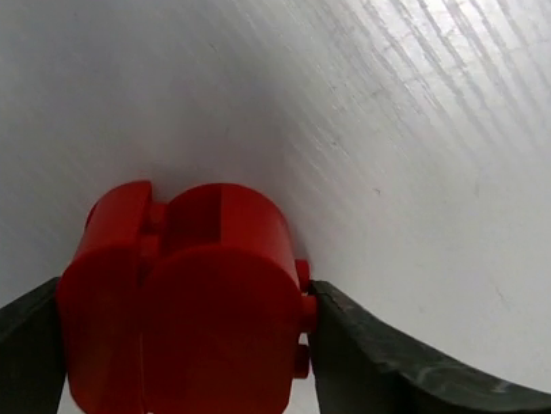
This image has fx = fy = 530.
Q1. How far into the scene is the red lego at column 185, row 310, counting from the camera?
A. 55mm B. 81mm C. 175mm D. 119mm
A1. D

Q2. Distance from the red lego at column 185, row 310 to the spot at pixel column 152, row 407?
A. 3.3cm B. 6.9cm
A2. A

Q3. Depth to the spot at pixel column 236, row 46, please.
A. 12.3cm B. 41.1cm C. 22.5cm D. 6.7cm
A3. A

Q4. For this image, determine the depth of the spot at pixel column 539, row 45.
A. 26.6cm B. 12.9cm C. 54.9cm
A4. B

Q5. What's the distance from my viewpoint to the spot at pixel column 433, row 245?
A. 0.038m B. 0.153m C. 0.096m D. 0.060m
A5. B

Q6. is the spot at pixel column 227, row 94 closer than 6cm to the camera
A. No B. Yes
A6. A

